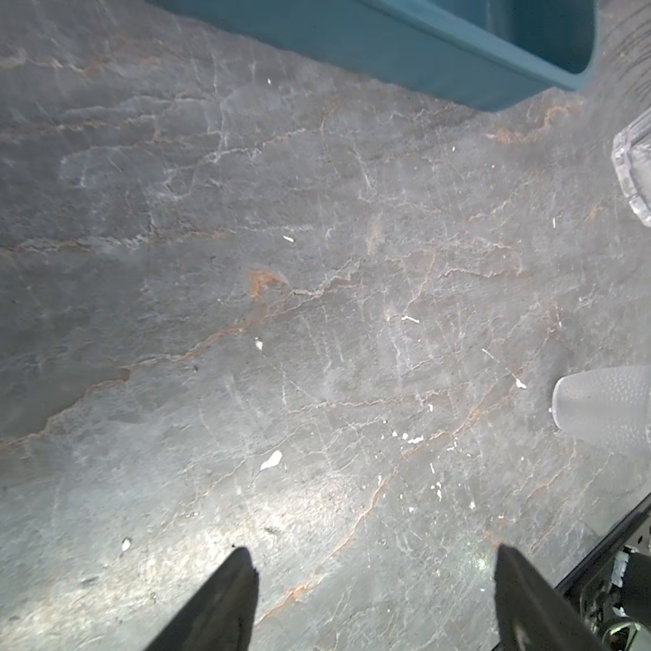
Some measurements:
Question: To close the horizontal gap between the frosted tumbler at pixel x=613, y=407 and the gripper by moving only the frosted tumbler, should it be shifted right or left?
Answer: Left

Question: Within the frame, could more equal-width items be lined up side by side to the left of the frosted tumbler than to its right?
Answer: Yes

